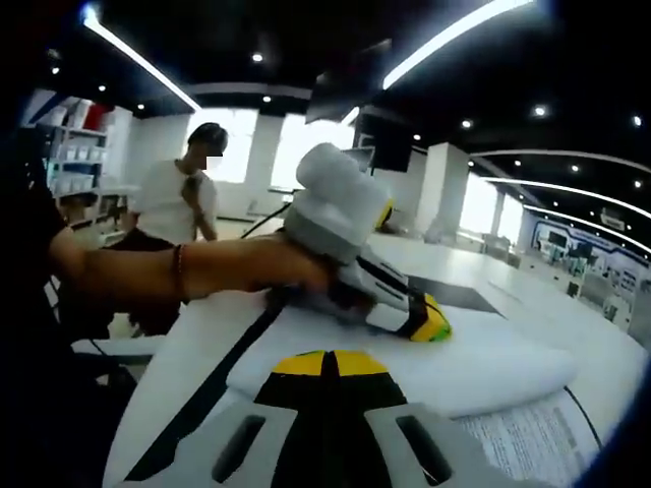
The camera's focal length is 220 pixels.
Find the distance between the surface at (x=318, y=357) and the camera. Use m.
0.10
Give me the depth of the surface at (x=445, y=83). Use m.
2.00
Estimate the distance from the camera to the surface at (x=488, y=186). Use m.
3.97
Depth of the surface at (x=227, y=185) from the viewer, in m?
3.65
Between the surface at (x=227, y=185) and the surface at (x=220, y=182), what's the distance, in m?
0.16
